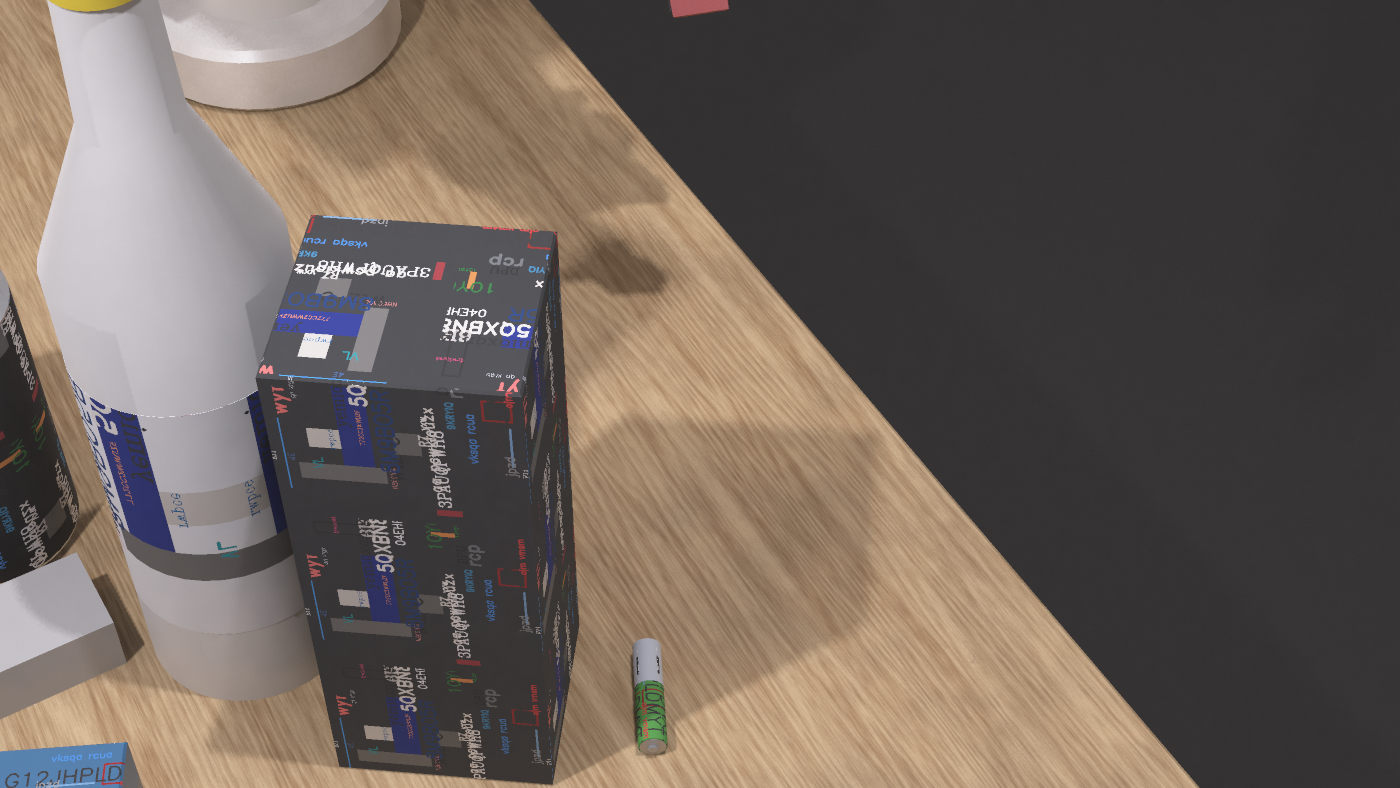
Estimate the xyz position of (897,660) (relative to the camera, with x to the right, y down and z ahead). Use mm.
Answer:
(73, 98, 742)

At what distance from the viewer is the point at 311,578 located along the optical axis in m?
0.630

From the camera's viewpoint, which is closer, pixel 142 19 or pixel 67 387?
pixel 142 19

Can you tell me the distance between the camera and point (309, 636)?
71.8 centimetres

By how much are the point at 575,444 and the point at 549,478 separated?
18.2cm

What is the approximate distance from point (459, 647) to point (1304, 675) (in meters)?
1.187

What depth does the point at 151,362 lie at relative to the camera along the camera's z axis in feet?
1.973

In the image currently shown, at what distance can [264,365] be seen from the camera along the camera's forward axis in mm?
568

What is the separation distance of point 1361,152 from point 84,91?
1.822 meters

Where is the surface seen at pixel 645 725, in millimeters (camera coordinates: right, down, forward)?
(-19, 117, 709)

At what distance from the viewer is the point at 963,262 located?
6.631 feet

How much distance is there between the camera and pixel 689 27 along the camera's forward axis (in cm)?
229.0

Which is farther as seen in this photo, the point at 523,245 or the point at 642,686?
the point at 642,686

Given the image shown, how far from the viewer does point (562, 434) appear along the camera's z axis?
65.8 cm

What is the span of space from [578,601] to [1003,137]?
1490 mm

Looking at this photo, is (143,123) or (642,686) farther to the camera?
(642,686)

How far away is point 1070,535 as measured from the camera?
69.92 inches
